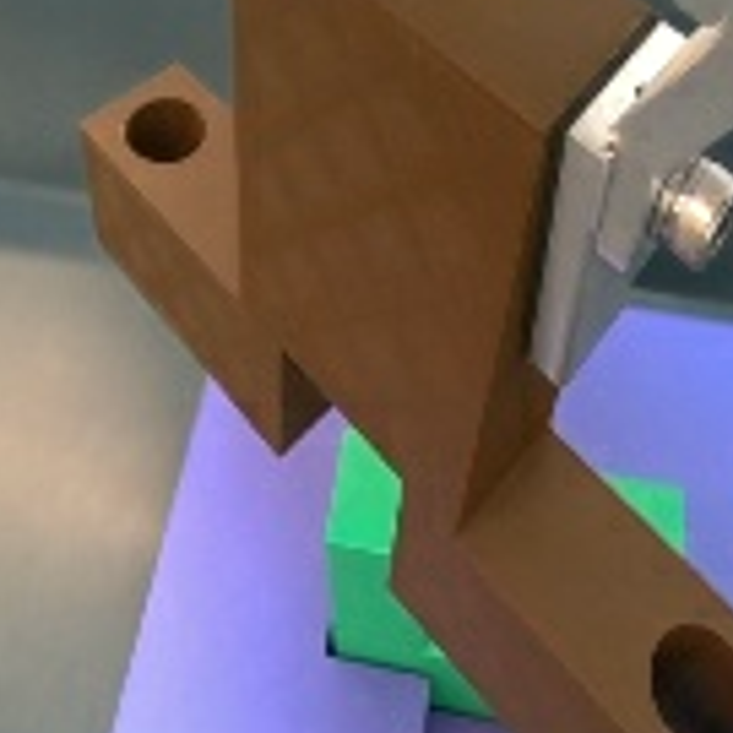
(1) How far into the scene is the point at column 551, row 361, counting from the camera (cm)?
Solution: The range from the camera to the point at column 551, row 361 is 12.6 cm.
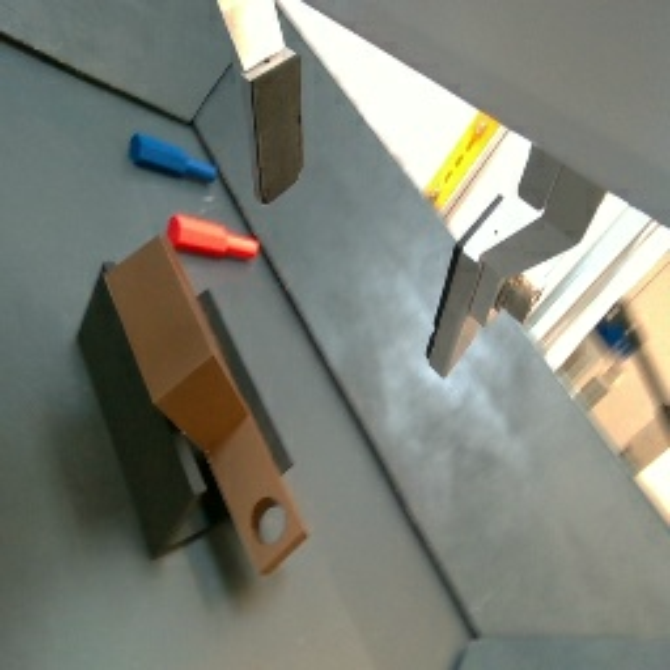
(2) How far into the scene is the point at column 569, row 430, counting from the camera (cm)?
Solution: The range from the camera to the point at column 569, row 430 is 40.5 cm.
